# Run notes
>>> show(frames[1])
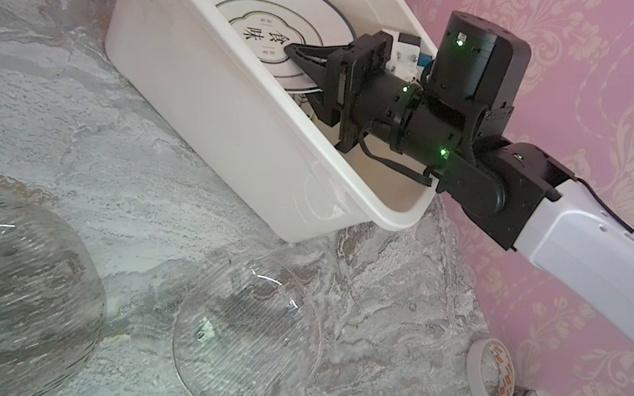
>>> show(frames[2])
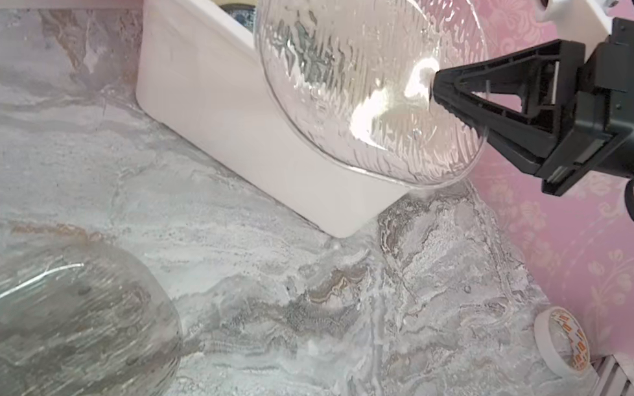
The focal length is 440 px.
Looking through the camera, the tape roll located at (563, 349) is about 58.9 cm away.
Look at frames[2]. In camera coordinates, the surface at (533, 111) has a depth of 22.8 cm.
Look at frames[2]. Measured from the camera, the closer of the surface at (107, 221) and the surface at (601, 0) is the surface at (601, 0).
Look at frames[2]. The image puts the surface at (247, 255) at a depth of 47.0 cm.
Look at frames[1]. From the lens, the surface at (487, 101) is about 32.0 cm away.
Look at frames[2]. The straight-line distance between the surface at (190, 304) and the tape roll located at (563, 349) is 50.9 cm.
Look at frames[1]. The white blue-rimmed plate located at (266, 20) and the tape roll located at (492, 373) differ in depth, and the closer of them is the white blue-rimmed plate.
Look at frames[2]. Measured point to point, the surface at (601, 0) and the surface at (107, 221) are 42.9 cm apart.
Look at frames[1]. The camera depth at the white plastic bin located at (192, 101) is 42.0 cm.
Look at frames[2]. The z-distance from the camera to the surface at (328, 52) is 27.4 cm.
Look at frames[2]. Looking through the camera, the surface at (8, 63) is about 46.1 cm away.
